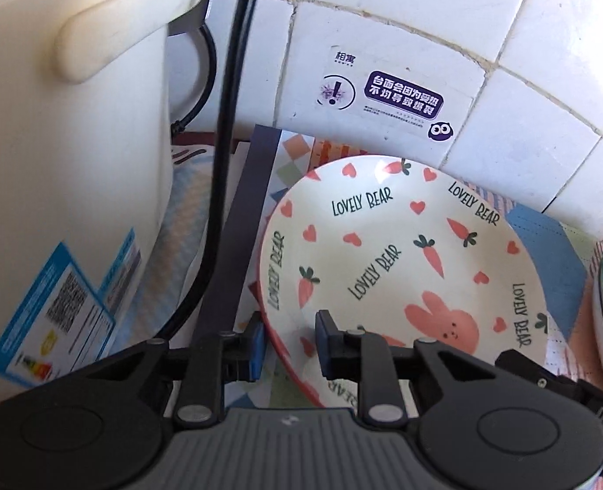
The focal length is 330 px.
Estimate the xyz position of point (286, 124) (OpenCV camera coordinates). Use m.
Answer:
(-0.012, -0.101, 0.260)

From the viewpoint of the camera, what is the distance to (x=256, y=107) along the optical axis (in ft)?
0.823

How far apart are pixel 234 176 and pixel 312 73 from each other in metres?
0.099

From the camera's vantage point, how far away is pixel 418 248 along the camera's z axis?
223mm

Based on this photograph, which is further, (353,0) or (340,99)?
(340,99)

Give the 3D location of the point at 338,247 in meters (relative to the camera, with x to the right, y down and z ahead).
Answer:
(0.023, 0.001, 0.206)

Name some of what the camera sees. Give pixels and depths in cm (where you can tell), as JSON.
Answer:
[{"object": "cream rice cooker", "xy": [43, 169]}, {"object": "white bowl", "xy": [393, 244], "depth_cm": 22.0}]

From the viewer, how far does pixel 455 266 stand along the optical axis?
0.721ft

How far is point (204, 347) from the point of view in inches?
3.56

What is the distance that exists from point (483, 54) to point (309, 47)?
0.130m

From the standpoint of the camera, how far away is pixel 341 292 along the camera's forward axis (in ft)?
0.631

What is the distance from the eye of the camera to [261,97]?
24.3 cm

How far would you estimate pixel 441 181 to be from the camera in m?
0.233

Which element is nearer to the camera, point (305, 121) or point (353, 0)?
point (353, 0)

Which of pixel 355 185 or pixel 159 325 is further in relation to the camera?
pixel 355 185

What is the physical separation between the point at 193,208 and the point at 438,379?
193mm

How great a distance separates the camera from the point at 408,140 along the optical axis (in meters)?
0.255

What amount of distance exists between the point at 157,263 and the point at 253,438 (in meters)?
0.161
